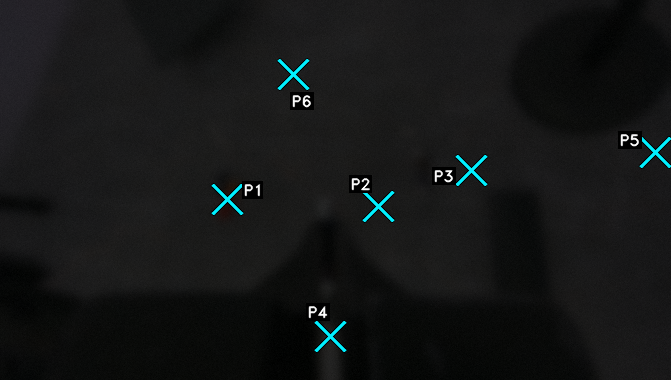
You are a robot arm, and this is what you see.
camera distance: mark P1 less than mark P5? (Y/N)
N
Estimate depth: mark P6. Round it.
Maybe 0.39 m.
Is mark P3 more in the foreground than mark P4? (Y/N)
N
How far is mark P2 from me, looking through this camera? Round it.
The camera is 0.34 m from mark P2.
